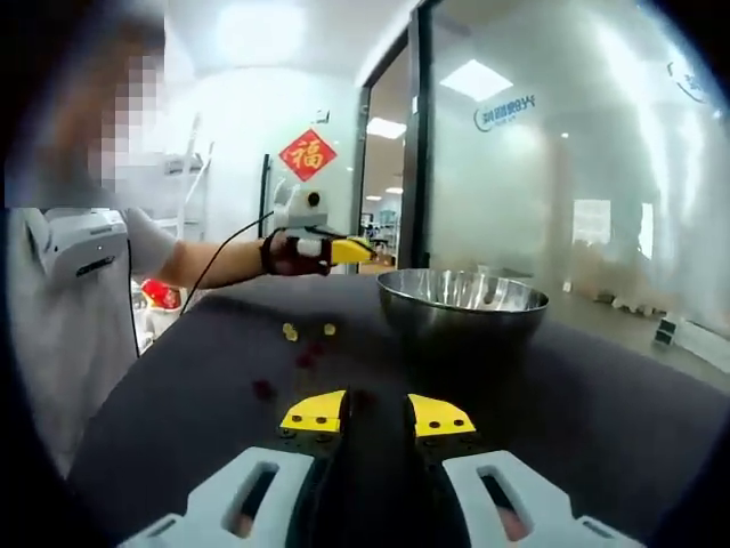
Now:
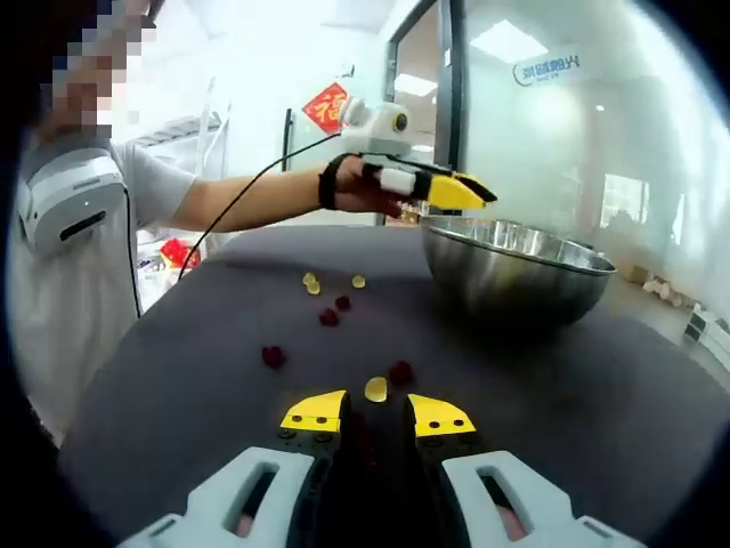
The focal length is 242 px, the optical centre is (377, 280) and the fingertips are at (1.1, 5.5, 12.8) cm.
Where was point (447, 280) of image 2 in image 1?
[401, 327]
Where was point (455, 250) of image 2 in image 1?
[404, 304]
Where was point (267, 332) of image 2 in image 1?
[254, 372]
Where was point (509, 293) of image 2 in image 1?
[451, 337]
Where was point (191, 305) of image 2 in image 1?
[186, 349]
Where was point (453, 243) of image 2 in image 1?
[400, 299]
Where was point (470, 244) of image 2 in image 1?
[413, 301]
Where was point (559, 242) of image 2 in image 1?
[503, 283]
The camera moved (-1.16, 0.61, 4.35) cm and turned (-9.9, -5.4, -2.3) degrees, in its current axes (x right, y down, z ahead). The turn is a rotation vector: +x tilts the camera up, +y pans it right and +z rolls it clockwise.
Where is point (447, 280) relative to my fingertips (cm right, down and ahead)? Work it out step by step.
Same point in image 1: (401, 327)
Lens distortion: too large to triangulate
Estimated depth ~ 18.3 cm
Right of the camera ~ 5.5 cm
Down from the camera ~ 0.0 cm
Offset = (right, down, depth) - fingertips = (5.5, 0.0, 18.3) - (1.1, 5.5, 12.8) = (4.4, -5.5, 5.5) cm
Between the fingers? no
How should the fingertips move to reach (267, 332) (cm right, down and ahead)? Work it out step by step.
Same point in image 1: (254, 372)
Lens distortion: too large to triangulate
Estimated depth ~ 17.9 cm
Right of the camera ~ -8.9 cm
Down from the camera ~ 4.3 cm
Offset = (right, down, depth) - fingertips = (-8.9, 4.3, 17.9) - (1.1, 5.5, 12.8) = (-10.0, -1.2, 5.1) cm
Between the fingers? no
